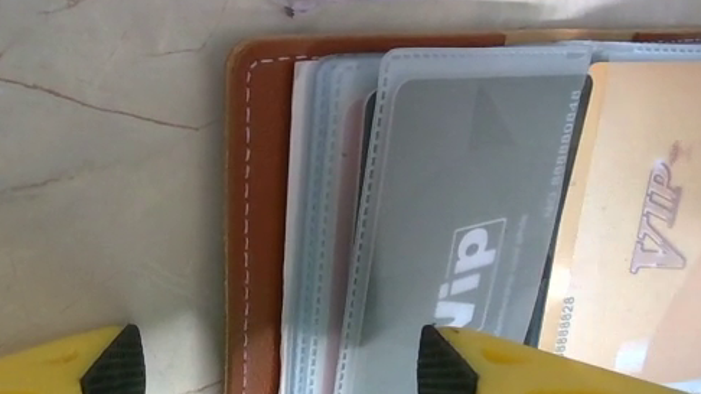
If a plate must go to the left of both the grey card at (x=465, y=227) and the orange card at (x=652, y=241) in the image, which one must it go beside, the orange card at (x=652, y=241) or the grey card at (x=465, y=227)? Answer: the grey card
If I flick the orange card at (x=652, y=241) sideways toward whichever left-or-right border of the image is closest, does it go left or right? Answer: right
